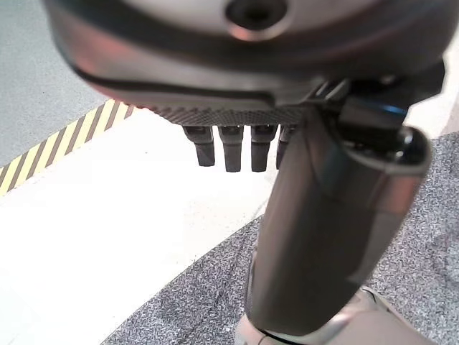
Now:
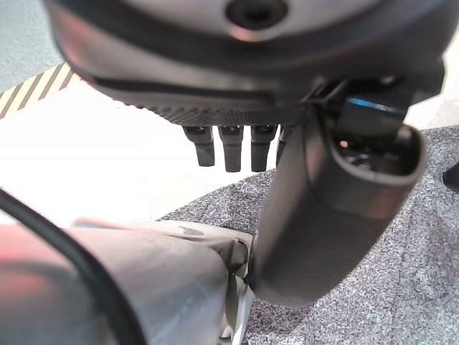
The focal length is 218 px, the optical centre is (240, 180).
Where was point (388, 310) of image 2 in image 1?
[440, 314]
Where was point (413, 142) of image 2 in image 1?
on the gripper
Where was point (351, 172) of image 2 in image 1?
moved
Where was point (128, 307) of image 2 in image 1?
out of view
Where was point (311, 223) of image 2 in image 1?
on the gripper
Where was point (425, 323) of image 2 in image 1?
out of view
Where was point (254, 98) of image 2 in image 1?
on the gripper
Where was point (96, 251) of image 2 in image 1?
out of view
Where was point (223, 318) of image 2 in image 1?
out of view
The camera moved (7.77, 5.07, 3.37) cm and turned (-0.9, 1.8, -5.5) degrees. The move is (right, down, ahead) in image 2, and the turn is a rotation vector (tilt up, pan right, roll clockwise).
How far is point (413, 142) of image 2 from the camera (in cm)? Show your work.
Match in image 1: it moves with the camera, so can't triangulate
Depth by eye: about 5.9 cm
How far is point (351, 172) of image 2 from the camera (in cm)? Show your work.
Match in image 1: it moved, so can't triangulate
Depth by eye: about 5.6 cm
